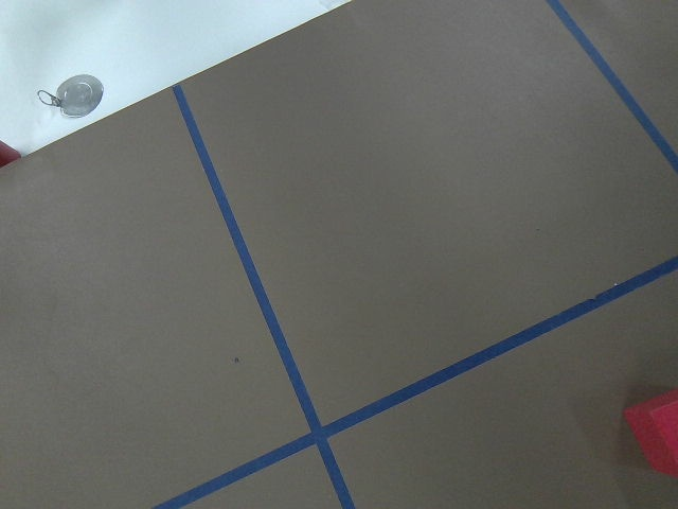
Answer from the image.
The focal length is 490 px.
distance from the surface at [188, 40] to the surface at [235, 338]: 16.5 inches
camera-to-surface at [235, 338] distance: 18.3 inches
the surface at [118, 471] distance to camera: 17.5 inches
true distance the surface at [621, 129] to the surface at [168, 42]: 21.8 inches
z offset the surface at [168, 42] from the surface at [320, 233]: 6.8 inches
